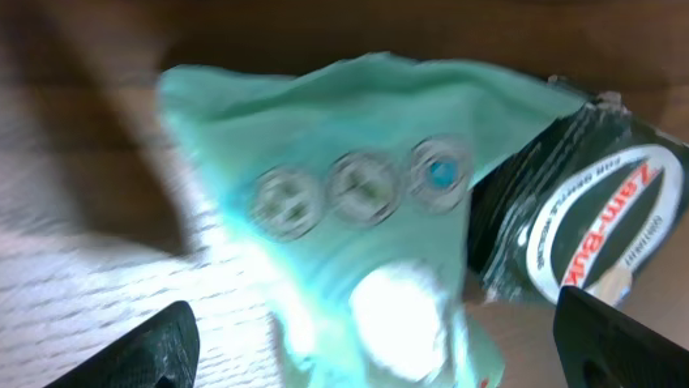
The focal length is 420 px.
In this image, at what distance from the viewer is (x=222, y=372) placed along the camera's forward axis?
0.132 metres

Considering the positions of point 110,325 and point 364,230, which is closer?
point 364,230

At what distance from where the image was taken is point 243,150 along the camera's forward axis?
0.084 meters

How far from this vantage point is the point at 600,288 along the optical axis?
0.123 metres

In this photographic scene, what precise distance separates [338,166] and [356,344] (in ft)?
0.138

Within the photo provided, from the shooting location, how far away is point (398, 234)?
88 millimetres

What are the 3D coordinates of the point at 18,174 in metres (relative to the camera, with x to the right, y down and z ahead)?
(-0.067, -0.004, 0.090)

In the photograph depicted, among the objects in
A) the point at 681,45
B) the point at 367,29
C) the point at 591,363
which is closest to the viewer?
the point at 591,363

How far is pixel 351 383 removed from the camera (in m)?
0.103

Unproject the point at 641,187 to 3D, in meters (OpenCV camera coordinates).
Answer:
(0.081, -0.002, 0.111)

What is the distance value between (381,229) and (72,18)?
72 mm

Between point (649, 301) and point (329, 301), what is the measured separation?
0.627ft

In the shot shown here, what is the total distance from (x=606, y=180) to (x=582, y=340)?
48 millimetres

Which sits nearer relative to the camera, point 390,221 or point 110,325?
point 390,221

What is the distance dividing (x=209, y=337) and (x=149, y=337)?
0.162ft

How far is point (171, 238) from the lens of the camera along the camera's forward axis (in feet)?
0.351

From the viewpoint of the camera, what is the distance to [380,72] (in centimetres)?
8.5

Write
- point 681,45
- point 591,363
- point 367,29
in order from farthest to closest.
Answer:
point 681,45, point 367,29, point 591,363

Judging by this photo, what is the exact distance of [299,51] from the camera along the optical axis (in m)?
0.096

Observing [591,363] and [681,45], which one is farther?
[681,45]

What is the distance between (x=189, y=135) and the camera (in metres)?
0.085

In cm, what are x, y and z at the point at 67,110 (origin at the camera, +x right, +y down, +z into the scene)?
(-5.6, -1.7, 8.7)
